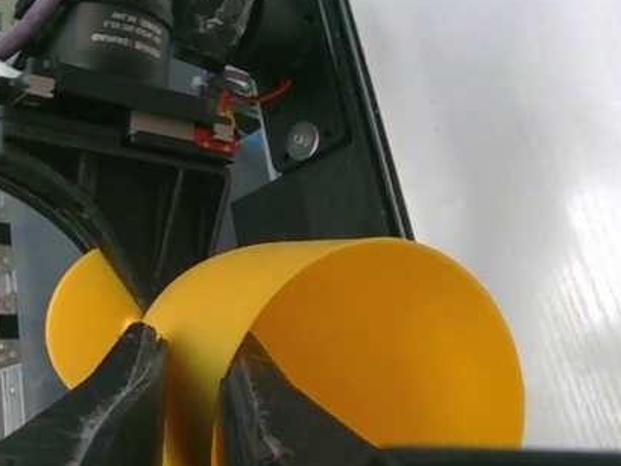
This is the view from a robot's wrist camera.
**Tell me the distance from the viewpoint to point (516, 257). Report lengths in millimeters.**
404

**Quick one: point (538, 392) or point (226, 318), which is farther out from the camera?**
point (538, 392)

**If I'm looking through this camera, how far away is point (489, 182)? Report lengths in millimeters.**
420

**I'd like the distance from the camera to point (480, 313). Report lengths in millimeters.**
153

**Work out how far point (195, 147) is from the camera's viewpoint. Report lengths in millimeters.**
267

